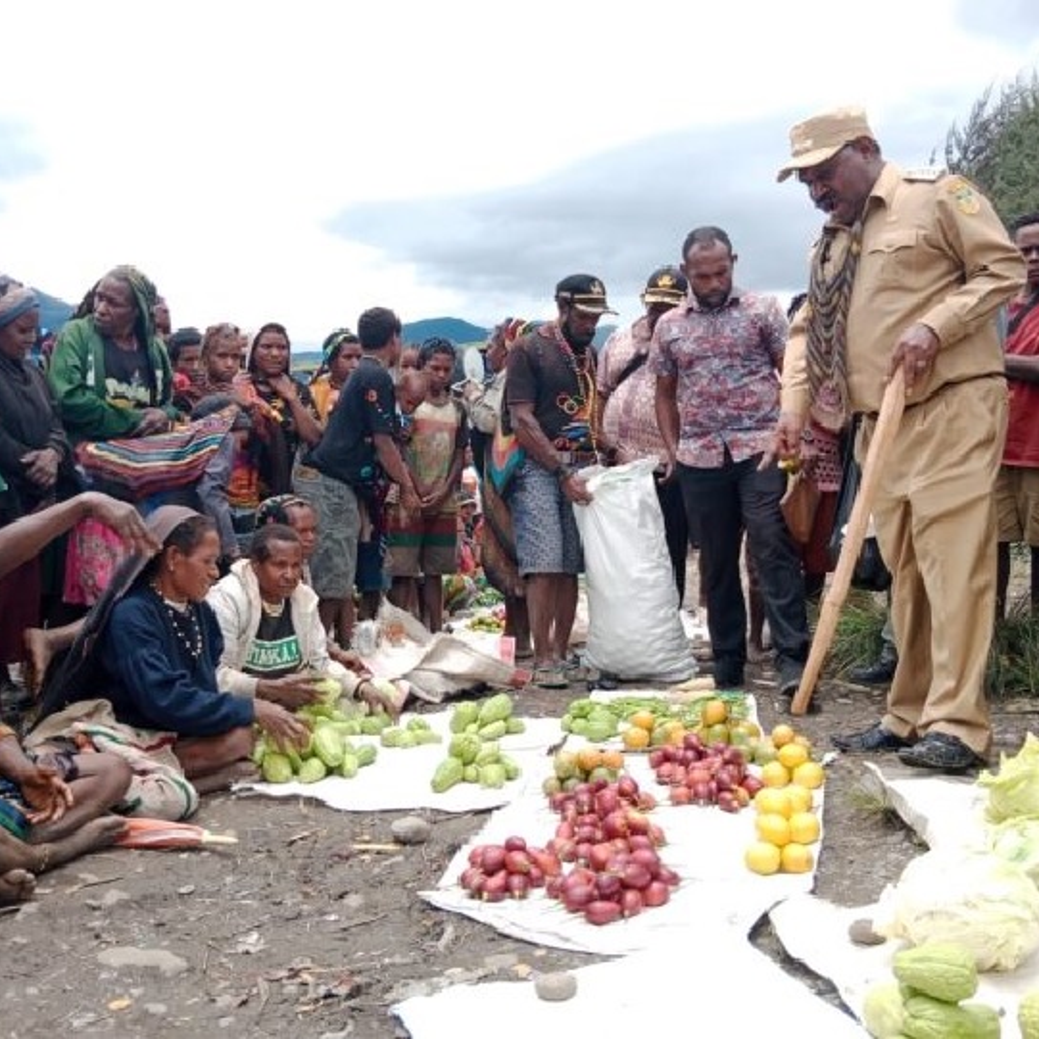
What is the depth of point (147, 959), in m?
3.39
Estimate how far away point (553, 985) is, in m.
2.87
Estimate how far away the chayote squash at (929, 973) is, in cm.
252.3
